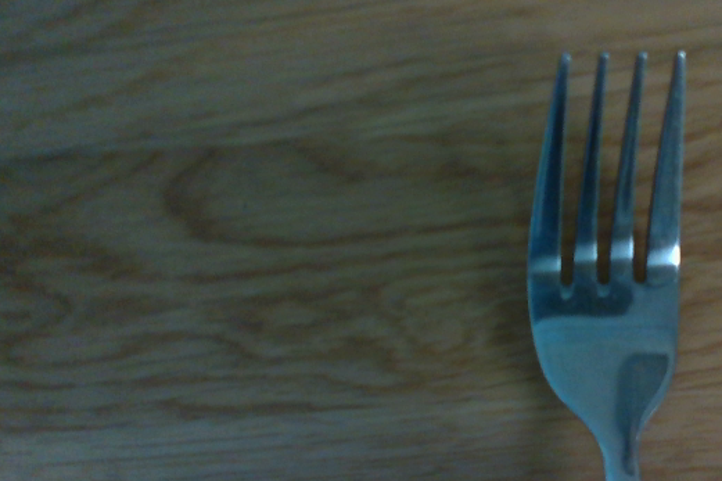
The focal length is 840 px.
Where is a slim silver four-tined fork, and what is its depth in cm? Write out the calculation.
Pixel: (606, 315)
Edge pixels: (532, 325), (678, 329)
Span in the image = √((678 − 532)² + (329 − 325)²) = 146 px
Physical span ≈ 2.6 cm
Depth = focal length × physical span ÷ span in the image = 840 × 2.6 ÷ 146 = 15.0 cm
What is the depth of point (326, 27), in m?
0.163
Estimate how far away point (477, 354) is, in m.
0.158
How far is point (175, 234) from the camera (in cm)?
16.0
